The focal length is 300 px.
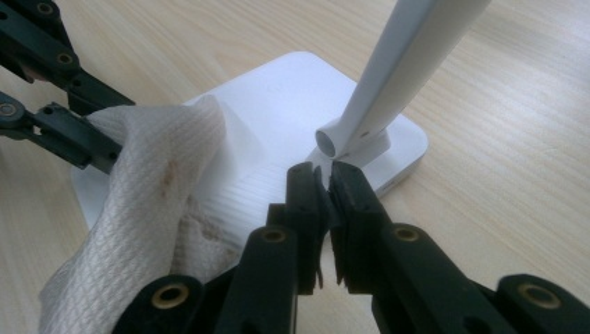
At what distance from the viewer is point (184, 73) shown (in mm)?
230

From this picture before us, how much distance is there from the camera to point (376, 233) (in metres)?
0.07

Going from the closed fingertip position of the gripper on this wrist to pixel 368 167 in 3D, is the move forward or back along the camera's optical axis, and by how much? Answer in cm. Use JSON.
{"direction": "forward", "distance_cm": 4.5}

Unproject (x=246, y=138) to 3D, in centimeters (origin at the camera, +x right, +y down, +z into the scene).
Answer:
(-2.7, -1.6, 17.3)

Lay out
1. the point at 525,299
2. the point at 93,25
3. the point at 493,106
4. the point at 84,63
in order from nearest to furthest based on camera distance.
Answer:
the point at 525,299, the point at 493,106, the point at 84,63, the point at 93,25

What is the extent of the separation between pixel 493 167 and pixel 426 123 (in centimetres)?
4.7

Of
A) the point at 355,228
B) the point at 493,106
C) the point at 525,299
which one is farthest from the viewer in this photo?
the point at 493,106

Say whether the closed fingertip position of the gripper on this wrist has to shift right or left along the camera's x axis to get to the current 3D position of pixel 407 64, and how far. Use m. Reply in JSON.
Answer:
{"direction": "right", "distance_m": 0.023}

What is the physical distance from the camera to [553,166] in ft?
0.58

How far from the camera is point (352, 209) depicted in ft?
0.25

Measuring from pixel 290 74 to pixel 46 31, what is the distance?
12.9cm

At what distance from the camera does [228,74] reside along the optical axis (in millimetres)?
228

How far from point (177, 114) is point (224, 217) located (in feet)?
0.16

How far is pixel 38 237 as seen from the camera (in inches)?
6.17

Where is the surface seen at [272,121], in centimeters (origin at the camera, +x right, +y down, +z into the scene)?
(-1.3, -2.7, 18.0)

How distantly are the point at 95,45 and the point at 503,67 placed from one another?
1.078ft

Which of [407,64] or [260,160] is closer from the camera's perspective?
[407,64]

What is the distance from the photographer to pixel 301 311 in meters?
0.14

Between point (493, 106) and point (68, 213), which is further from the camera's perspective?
point (493, 106)

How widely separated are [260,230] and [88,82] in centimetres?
11.1

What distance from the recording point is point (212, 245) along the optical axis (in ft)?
0.36

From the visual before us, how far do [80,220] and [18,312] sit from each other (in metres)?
0.05

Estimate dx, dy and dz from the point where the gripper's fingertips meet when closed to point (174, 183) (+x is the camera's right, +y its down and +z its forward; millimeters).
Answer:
(-55, 0, 3)

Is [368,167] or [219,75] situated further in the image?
[219,75]

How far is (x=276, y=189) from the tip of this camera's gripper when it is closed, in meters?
0.04

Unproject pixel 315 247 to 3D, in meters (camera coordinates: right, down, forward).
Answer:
(0.005, 0.021, 0.078)

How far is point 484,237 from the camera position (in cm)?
15.4
